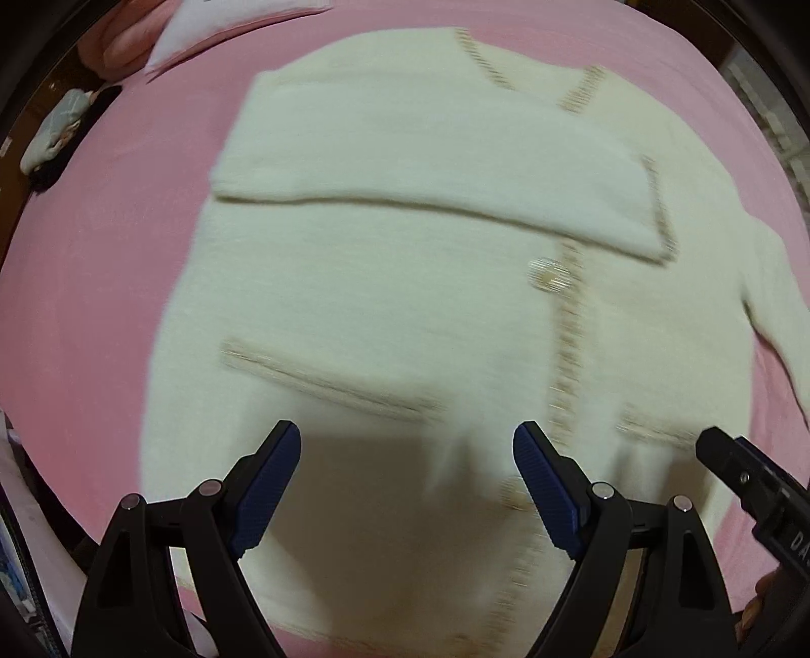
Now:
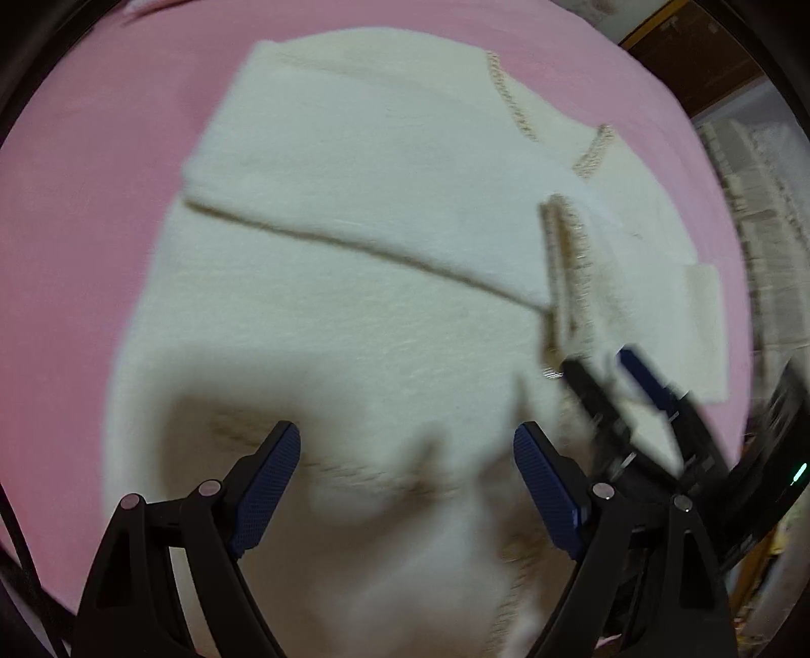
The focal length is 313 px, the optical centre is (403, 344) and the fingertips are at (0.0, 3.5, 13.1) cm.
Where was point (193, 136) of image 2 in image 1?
[217, 151]
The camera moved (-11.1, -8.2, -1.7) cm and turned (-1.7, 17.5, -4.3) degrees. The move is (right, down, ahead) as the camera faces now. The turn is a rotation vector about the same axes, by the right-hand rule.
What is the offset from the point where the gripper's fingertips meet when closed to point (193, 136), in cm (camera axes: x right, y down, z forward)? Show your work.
Same point in image 1: (217, 151)
Lens distortion: too large to triangulate
Depth: about 15.1 cm
Right of the camera: about -15.4 cm
Down from the camera: about -15.3 cm
From the fingertips = (right, down, depth) - fingertips = (-15.4, -15.3, 15.1) - (0.0, 3.5, 13.1) = (-15.4, -18.8, 2.0) cm
Is that point where the fingertips would close? no
